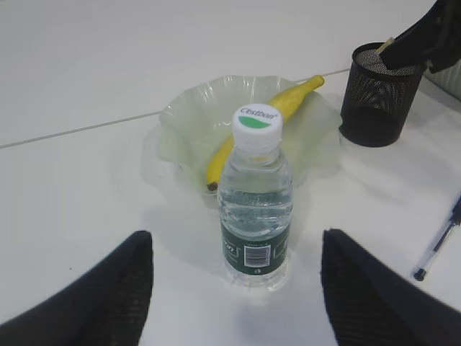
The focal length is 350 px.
left or right of the jaws: the pen holder at pixel (x=379, y=93) -> Right
what's the side-to-side gap from the fingers to the bottle at pixel (x=255, y=189) -> 14 mm right
Could you work out how far sideways the hand has to go to line up with the banana at pixel (x=287, y=101)? -> 65 mm right
In gripper-forward terms, how far away is the banana at pixel (x=287, y=101) from the tips? -> 338 mm
how much further forward from fingertips to the bottle at pixel (x=255, y=189) -> 121 mm
